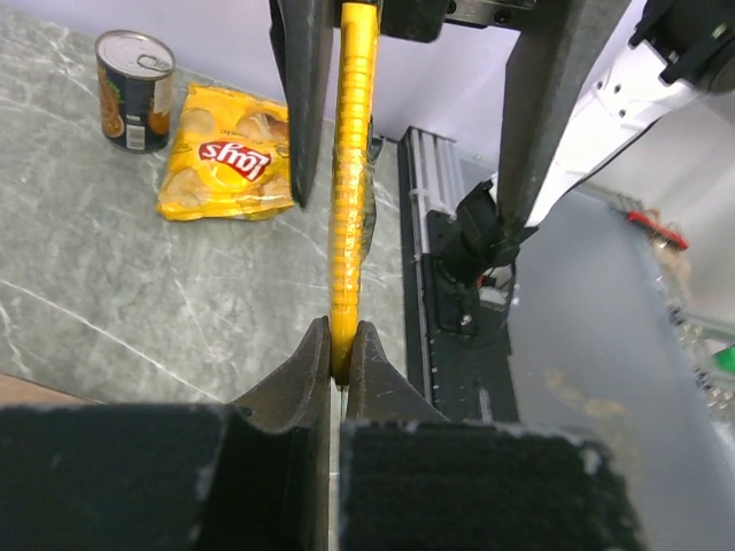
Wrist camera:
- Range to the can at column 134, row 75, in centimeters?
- 44.5 centimeters
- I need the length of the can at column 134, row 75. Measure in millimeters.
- 125 millimeters
